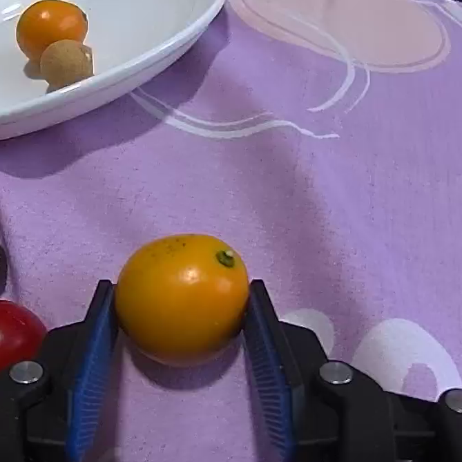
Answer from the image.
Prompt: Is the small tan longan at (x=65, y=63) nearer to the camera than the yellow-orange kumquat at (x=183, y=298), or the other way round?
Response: yellow-orange kumquat

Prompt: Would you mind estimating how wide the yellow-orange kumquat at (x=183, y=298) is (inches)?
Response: 1.4

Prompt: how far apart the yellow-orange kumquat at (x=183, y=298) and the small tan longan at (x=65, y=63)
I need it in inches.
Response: 5.5

